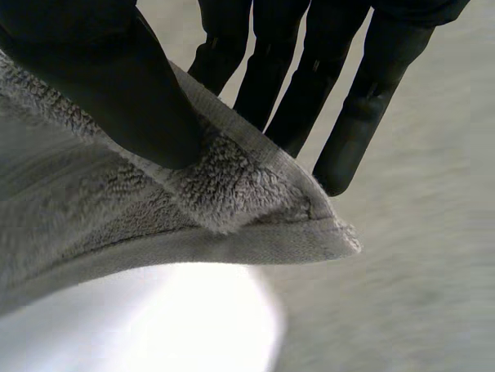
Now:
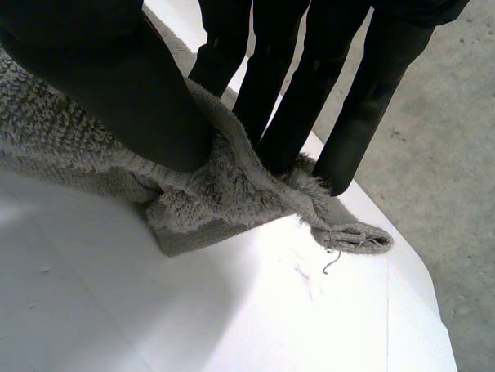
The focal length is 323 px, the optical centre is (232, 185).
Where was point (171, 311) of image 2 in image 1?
out of view
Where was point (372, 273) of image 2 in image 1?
[186, 339]
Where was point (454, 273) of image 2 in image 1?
[298, 330]
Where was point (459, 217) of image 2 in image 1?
[305, 282]
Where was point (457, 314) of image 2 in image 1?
[298, 365]
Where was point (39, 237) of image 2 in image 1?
out of view
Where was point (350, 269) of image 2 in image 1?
[156, 338]
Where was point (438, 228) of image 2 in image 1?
[288, 289]
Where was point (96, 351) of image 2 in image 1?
out of view
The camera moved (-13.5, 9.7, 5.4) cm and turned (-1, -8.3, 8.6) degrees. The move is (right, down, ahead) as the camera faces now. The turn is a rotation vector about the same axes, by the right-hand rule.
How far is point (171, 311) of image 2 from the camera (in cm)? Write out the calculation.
Match in image 1: out of view, so can't triangulate
Depth ≈ 16.9 cm
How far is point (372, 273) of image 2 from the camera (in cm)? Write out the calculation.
Match in image 1: (186, 339)
Lens distortion: small
Without the rotation = (186, 339) rotated by (1, 8.3, -8.6) degrees = (256, 333)
Disparity in x = 256 - 372 = -116 px
Pixels from centre = 256 - 232 = 24 px
Depth = (focal length * move right - pixels from centre * move ahead) / disparity = (323 * (-13.5) - 24 * 5.4) / (-116) = (-4360.5 - 129.6) / (-116) = -4490.1 / (-116) = 38.7 cm
